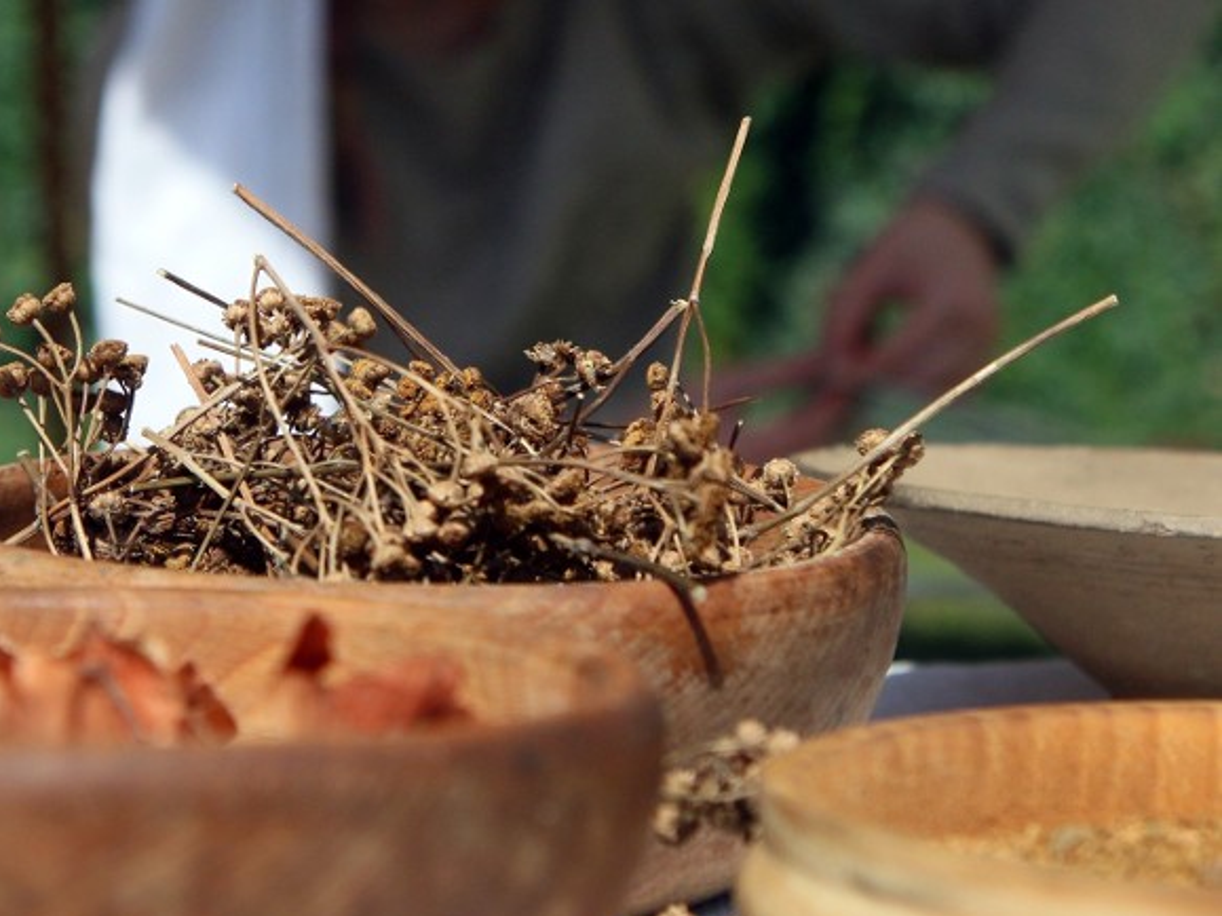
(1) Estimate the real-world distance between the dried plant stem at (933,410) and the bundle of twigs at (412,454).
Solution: The real-world distance between the dried plant stem at (933,410) and the bundle of twigs at (412,454) is approximately 10.6 cm.
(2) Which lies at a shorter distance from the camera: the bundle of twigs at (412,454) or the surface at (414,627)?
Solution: Of the two, the bundle of twigs at (412,454) and the surface at (414,627), the one nearest the camera is the surface at (414,627).
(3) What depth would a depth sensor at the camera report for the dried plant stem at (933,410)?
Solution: From the lens, the dried plant stem at (933,410) is about 67.5 cm away.
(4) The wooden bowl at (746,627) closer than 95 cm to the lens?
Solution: Yes
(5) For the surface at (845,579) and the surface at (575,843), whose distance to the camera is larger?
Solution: Between the surface at (845,579) and the surface at (575,843), the greater distance from the camera belongs to the surface at (845,579).
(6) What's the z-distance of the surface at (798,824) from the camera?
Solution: The surface at (798,824) is at a depth of 54.3 cm.
